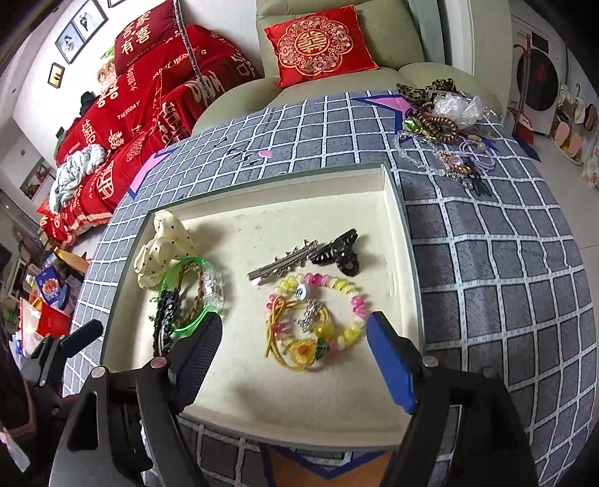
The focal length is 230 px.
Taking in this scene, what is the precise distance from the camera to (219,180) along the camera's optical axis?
0.30 m

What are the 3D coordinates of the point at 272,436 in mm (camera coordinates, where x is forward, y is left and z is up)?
(104, 12, -105)

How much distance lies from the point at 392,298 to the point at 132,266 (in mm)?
280

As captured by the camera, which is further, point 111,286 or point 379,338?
point 111,286

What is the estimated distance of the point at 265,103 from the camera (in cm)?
68.2

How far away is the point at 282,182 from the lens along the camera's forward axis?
212mm

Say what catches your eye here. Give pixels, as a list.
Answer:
- pink-and-yellow bead bracelet [318, 318]
- grey checked cloth [505, 262]

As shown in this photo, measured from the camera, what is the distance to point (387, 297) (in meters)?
0.16

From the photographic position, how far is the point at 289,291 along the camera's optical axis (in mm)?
174

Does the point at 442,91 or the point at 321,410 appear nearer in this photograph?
the point at 321,410

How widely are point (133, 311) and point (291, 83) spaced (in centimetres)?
93.5

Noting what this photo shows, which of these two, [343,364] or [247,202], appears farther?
[247,202]

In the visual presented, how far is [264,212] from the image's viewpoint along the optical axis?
233 millimetres

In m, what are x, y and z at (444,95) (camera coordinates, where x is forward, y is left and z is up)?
(0.205, -0.208, 0.220)

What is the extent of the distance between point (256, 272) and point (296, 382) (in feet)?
0.30

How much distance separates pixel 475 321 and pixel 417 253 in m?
0.07

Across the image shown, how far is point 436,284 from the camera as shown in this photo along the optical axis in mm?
149

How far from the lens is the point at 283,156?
281 mm
